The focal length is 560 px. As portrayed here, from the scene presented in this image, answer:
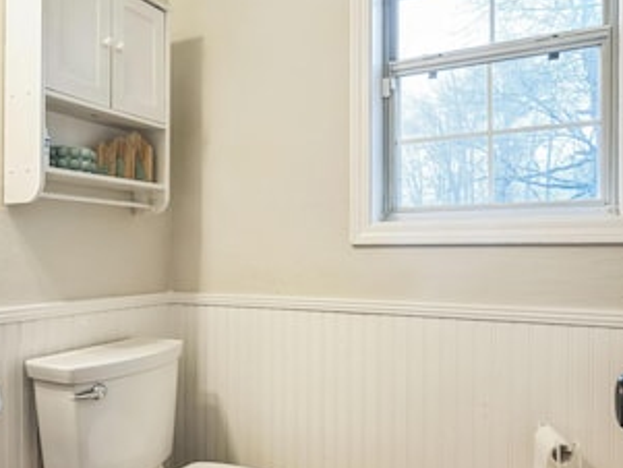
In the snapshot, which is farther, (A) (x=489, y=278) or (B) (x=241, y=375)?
(B) (x=241, y=375)

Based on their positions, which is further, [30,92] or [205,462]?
[205,462]

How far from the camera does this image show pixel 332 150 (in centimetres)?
176

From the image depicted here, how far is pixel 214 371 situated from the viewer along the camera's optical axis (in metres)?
1.89

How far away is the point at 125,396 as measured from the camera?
1.46 m

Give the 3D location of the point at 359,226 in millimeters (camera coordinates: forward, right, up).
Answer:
(1693, 137, 20)

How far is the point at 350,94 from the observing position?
173 centimetres

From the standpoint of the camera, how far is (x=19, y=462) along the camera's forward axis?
1411 mm

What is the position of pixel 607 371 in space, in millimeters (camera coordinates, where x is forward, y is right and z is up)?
(1405, 717, -339)

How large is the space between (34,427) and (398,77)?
58.6 inches

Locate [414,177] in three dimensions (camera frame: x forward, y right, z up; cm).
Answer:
(177, 32, 17)

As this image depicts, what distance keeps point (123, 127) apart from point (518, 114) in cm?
120

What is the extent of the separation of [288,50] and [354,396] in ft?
3.66

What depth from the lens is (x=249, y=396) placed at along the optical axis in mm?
1828

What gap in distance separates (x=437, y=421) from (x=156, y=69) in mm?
1356

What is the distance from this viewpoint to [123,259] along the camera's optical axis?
1.80m

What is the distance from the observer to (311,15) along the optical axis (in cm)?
181

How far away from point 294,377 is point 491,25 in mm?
1209

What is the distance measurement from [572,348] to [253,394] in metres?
0.96

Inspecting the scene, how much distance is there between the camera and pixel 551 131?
5.28 feet

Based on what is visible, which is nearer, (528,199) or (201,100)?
(528,199)
